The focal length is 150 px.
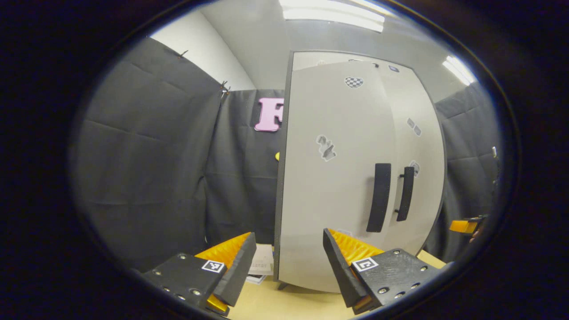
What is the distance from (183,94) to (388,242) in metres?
1.41

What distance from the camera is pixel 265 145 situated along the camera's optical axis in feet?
3.33

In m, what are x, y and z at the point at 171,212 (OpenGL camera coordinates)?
(-0.698, -0.354, -0.608)

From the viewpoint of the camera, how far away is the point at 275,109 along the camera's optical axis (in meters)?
1.08

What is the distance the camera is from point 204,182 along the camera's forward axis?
0.93 meters

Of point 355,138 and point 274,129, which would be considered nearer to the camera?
point 355,138

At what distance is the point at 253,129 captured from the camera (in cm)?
104.3

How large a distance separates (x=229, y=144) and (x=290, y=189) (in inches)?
33.43

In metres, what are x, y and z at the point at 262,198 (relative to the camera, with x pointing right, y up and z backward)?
(-0.155, -0.277, -0.923)

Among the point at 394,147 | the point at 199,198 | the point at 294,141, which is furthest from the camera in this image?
the point at 199,198

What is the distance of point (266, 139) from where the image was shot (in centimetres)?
102.5

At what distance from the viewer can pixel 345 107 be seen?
0.947ft

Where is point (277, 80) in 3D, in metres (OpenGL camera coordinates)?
(-0.164, 1.957, -2.535)

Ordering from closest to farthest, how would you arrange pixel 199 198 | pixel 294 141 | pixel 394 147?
pixel 394 147, pixel 294 141, pixel 199 198

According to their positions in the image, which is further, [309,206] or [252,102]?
[252,102]

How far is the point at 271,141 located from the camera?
1.02 meters

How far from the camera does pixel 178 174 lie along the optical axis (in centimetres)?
72.7

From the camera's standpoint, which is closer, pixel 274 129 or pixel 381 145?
pixel 381 145

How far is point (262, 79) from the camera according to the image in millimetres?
2542

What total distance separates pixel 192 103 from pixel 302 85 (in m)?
0.97

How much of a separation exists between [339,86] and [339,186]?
28.4 cm

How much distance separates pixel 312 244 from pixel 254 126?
3.218ft

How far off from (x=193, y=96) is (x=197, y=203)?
0.94m
